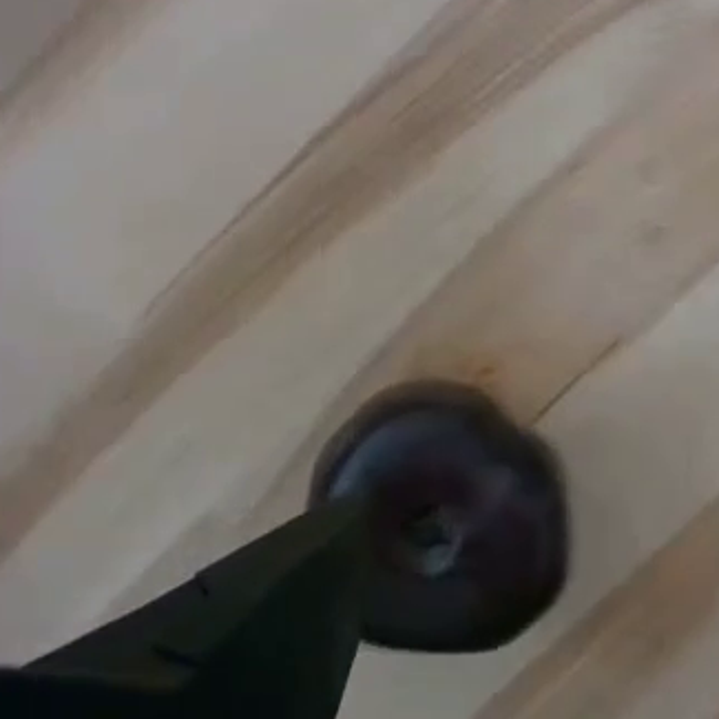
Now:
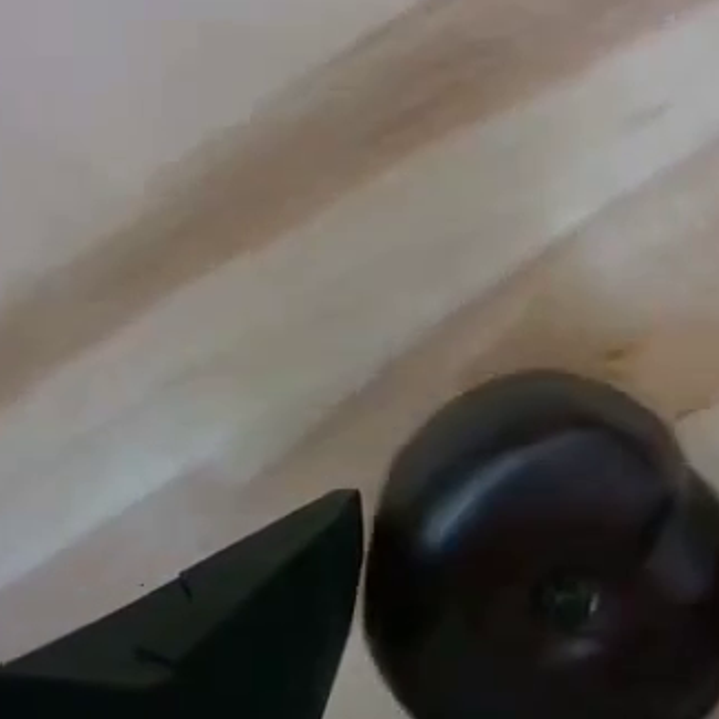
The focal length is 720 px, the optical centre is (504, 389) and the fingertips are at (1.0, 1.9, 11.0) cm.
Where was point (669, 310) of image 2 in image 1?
[521, 328]
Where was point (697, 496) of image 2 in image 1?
[519, 452]
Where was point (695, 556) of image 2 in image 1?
[514, 489]
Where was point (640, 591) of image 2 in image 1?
[474, 518]
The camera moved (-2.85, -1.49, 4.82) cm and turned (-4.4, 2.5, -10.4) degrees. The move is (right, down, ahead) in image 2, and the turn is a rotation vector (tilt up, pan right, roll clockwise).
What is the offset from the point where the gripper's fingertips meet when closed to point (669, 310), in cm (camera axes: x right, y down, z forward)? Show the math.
Match in image 1: (521, 328)
Lens distortion: small
Corrected for the turn = (521, 328) rotated by (4.4, -2.5, 10.4) degrees = (506, 273)
Disparity in x = 506 - 669 = -163 px
Pixels from centre = 506 - 504 = 2 px
Depth = (focal length × move right - pixels from centre × move ahead) / disparity = (720 × (-2.85) - 2 × 4.82) / (-163) = (-2052 - 9.64) / (-163) = -2061.64 / (-163) = 12.6 cm
Right of the camera = (x - centre x) × depth / focal length = (669 - 504) × 12.6 / 720 = 2.9 cm
Down from the camera = (y - centre y) × depth / focal length = (310 - 389) × 12.6 / 720 = -1.4 cm
From the fingertips = (right, down, depth) - fingertips = (2.9, -1.4, 12.6) - (1.0, 1.9, 11.0) = (1.9, -3.3, 1.6) cm
If I closed now, would that point be between the fingertips? no
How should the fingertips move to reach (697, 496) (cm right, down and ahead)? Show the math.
Match in image 1: (519, 452)
Lens distortion: small
Corrected for the turn = (519, 452) rotated by (4.4, -2.5, 10.4) degrees = (481, 396)
Disparity in x = 481 - 697 = -216 px
Pixels from centre = 481 - 504 = -23 px
Depth = (focal length × move right - pixels from centre × move ahead) / disparity = (720 × (-2.85) - (-23) × 4.82) / (-216) = (-2052 - (-110.86)) / (-216) = -1941.14 / (-216) = 9.0 cm
Right of the camera = (x - centre x) × depth / focal length = (697 - 504) × 9.0 / 720 = 2.4 cm
Down from the camera = (y - centre y) × depth / focal length = (496 - 389) × 9.0 / 720 = 1.3 cm
From the fingertips = (right, down, depth) - fingertips = (2.4, 1.3, 9.0) - (1.0, 1.9, 11.0) = (1.4, -0.6, -2.0) cm
If I closed now, would that point be between the fingertips? maybe
